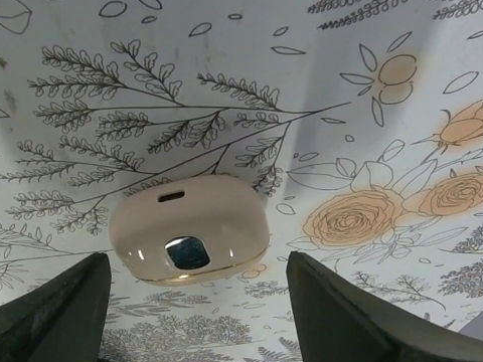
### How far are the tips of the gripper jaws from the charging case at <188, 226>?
1.9 centimeters.

